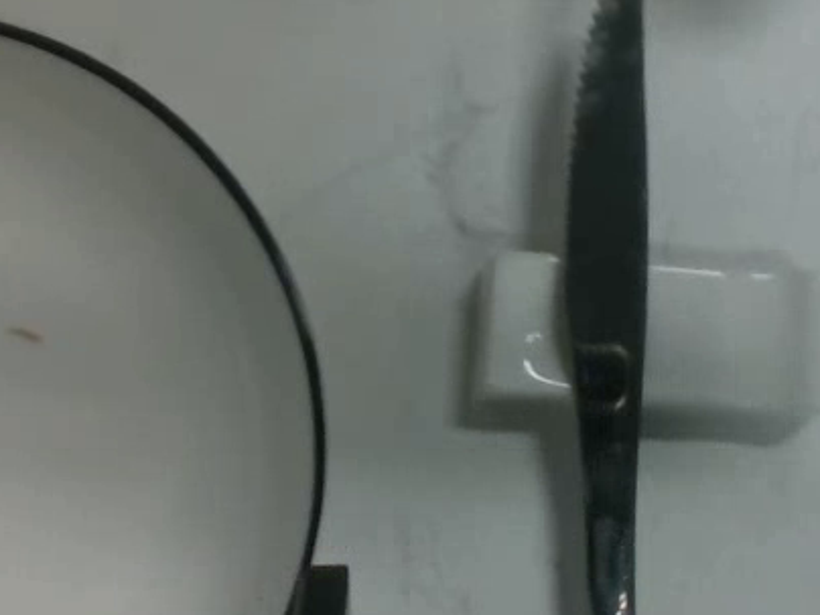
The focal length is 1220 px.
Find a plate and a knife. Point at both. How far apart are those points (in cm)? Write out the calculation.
Plate: at (41, 423), depth ≈ 26.2 cm
Knife: at (605, 266), depth ≈ 24.8 cm
Difference across the image ≈ 12.2 cm
Depth difference = 26.2 - 24.8 = 1.4 cm
Distance = √(difference across the image² + depth difference²) = √(12.2² + 1.4²) = 12.3 cm
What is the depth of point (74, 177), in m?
0.266
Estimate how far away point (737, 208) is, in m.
0.271
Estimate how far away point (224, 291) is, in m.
0.263
